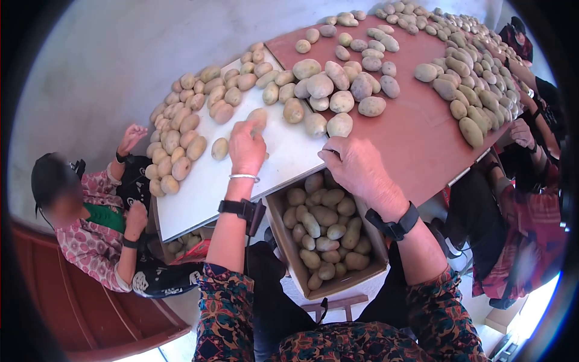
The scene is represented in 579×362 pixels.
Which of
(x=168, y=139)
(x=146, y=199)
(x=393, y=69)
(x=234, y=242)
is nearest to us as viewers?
(x=234, y=242)

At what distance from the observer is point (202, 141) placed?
50.7 centimetres

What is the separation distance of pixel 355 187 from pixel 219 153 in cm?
37.0

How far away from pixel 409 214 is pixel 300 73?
41.9cm

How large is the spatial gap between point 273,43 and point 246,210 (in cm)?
64.4

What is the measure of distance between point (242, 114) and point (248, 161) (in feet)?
0.870

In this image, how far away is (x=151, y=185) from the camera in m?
0.478

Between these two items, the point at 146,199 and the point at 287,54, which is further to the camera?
the point at 146,199

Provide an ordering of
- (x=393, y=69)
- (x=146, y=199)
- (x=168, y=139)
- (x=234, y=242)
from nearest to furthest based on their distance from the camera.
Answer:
(x=234, y=242)
(x=393, y=69)
(x=168, y=139)
(x=146, y=199)

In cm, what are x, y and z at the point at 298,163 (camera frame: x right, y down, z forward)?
(1.9, -4.7, 43.2)

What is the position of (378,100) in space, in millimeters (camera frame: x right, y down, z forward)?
(212, -197, 373)

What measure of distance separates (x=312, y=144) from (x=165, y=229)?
519mm

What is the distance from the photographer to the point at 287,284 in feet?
2.405

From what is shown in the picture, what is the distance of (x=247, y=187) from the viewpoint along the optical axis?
32.5 cm

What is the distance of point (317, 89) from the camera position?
370 millimetres

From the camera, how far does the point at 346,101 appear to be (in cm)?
38.2

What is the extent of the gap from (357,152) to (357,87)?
0.827 feet

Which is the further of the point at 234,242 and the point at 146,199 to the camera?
the point at 146,199

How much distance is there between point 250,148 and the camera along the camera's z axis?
33.2cm

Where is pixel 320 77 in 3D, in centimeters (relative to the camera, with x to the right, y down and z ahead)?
(7.1, -24.8, 37.8)

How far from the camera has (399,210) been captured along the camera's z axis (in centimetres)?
21.4

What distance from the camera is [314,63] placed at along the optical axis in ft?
1.425

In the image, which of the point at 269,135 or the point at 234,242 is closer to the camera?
the point at 234,242
